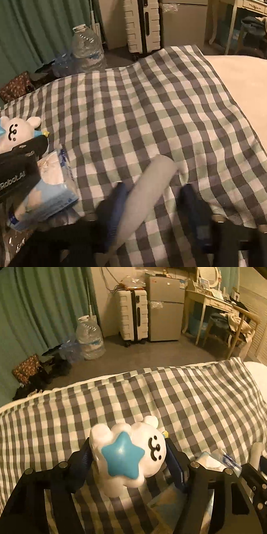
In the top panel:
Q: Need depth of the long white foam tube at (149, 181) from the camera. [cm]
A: 11.0
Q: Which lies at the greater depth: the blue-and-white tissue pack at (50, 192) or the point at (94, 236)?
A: blue-and-white tissue pack at (50, 192)
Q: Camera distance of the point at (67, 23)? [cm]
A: 131.6
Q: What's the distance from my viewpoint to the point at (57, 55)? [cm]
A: 160.9
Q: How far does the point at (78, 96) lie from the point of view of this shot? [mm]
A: 176
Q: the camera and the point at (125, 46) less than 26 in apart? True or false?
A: false
